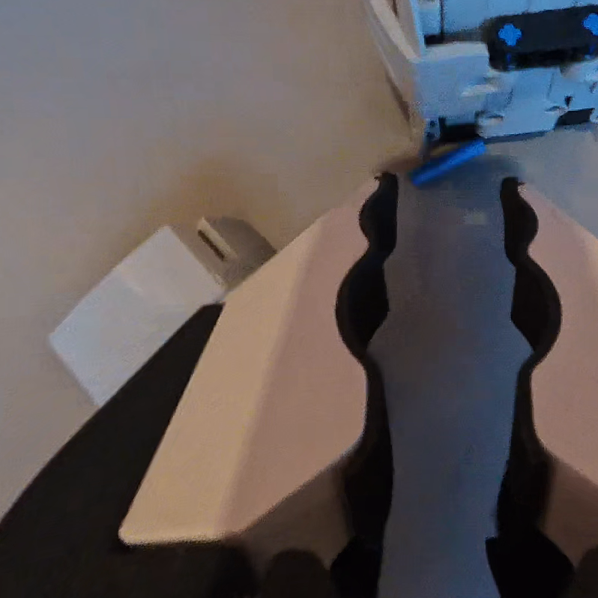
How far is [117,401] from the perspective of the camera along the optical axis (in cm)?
8.9

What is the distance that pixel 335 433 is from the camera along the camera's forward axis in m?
0.077

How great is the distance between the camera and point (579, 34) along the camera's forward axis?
9.7 centimetres

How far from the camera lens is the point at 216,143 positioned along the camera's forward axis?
18.8 centimetres

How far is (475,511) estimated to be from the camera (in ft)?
0.508

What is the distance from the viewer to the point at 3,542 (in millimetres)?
76

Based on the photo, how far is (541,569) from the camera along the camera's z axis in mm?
148
